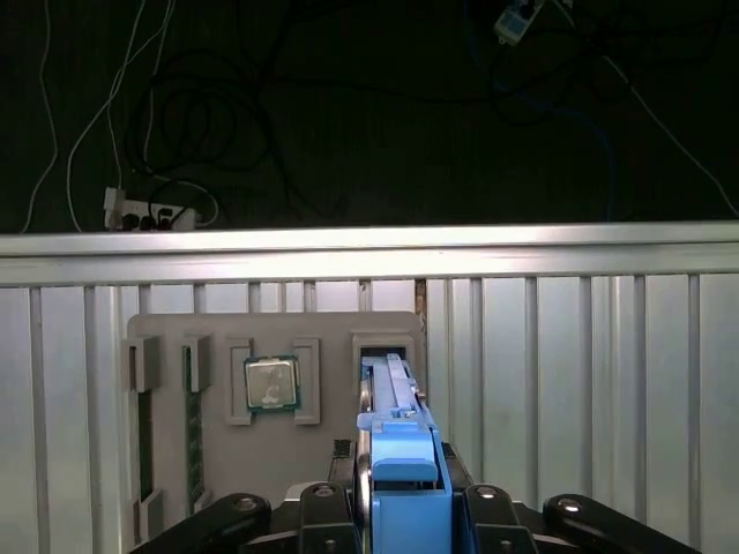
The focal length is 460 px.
<question>Depth to pixel (207, 83), please.
A. 215.0 centimeters
B. 115.9 centimeters</question>
<answer>B</answer>
<question>please estimate depth for pixel (560, 146)
A. 116.4 centimeters
B. 187.3 centimeters</question>
<answer>A</answer>
<question>Which is farther out, pixel (483, 72) or pixel (588, 369)?
A. pixel (588, 369)
B. pixel (483, 72)</question>
<answer>B</answer>
<question>How far would I have to move to get from pixel (310, 111) to pixel (560, 146) in a straight line?
A. 139.5 centimeters
B. 30.0 centimeters
C. 13.9 centimeters
D. 64.7 centimeters</question>
<answer>D</answer>
<question>If I'm looking through this camera, how far away is pixel (617, 119)?
A. 116.4 centimeters
B. 190.5 centimeters</question>
<answer>A</answer>
<question>Work out how far pixel (310, 111) is from the camera's viewpoint.
A. 218.2 centimeters
B. 115.7 centimeters
C. 61.4 centimeters</question>
<answer>B</answer>
<question>depth from camera for pixel (24, 17)
A. 116.8 centimeters
B. 78.9 centimeters</question>
<answer>A</answer>
